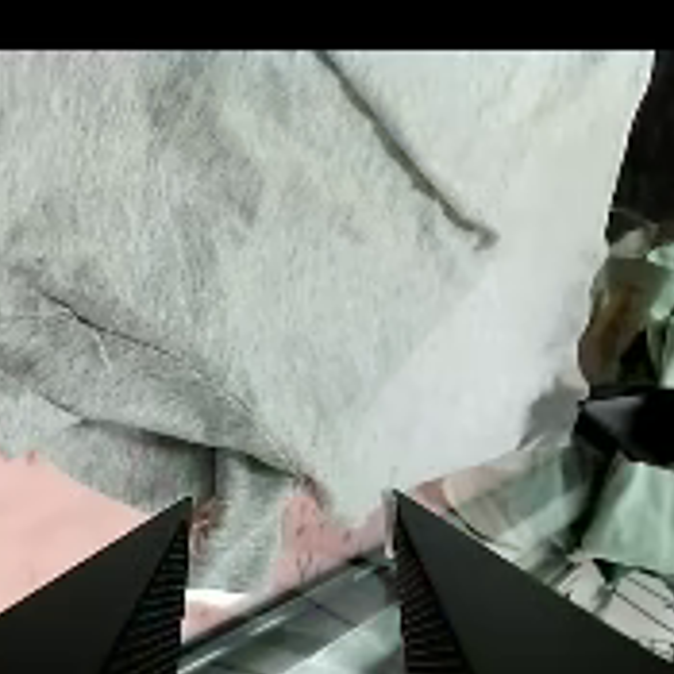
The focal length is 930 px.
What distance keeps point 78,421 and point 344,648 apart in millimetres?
296

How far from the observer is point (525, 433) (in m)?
0.719

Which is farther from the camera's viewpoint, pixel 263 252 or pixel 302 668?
pixel 302 668

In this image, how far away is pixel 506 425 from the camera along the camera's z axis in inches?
26.39

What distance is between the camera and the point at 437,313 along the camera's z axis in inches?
19.05

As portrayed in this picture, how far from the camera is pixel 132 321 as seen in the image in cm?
27.6

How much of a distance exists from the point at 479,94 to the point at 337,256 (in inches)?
5.34

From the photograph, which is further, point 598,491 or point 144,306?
point 598,491

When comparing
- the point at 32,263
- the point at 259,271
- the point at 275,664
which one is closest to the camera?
the point at 32,263

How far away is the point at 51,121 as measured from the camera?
237 mm

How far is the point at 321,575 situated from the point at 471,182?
0.231m

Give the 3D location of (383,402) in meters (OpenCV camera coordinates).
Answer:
(0.024, 0.034, 0.481)

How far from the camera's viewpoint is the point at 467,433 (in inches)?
24.05

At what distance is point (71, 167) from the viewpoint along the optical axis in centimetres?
24.6

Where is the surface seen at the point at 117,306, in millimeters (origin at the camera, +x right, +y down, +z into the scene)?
(-64, -9, 270)

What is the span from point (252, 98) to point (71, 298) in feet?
0.316

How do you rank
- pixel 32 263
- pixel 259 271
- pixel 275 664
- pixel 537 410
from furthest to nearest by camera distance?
pixel 537 410, pixel 275 664, pixel 259 271, pixel 32 263

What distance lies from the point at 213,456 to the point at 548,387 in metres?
0.456

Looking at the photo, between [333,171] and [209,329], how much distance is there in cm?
9.6

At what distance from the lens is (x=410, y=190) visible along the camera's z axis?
421 mm

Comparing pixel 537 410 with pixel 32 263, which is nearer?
pixel 32 263

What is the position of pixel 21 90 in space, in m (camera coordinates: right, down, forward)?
(-0.077, -0.061, 0.226)

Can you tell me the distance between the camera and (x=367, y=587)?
1.830ft
